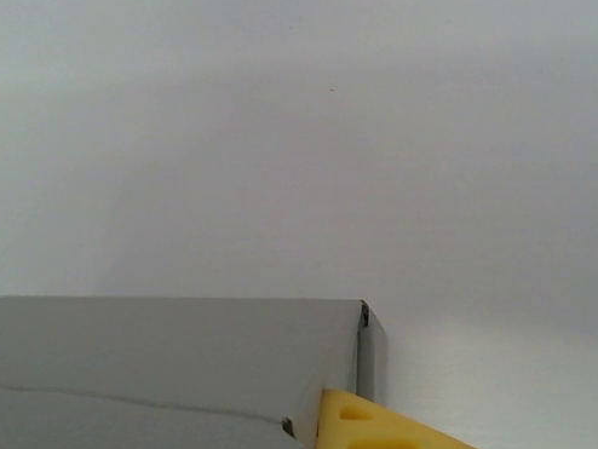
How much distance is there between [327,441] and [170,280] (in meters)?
0.16

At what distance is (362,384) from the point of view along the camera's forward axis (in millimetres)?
179

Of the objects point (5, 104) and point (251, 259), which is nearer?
point (251, 259)

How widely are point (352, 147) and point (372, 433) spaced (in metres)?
0.15

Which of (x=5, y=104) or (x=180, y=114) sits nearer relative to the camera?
(x=180, y=114)

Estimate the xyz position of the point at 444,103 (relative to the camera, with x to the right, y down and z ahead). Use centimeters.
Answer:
(6.3, -5.2, 20.5)

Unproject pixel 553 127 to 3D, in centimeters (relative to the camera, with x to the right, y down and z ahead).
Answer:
(10.3, -3.9, 19.0)

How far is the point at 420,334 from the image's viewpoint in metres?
0.18

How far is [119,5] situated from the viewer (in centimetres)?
27.6

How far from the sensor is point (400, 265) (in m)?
0.19

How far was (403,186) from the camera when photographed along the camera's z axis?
19.9 cm

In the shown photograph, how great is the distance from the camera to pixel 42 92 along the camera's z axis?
0.889ft

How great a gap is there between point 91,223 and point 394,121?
154 mm

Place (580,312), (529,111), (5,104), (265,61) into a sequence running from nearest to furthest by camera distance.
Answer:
(580,312) < (529,111) < (265,61) < (5,104)

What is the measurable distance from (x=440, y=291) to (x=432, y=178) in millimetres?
47

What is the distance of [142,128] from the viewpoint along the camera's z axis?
244 millimetres

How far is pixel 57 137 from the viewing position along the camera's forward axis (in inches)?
10.14
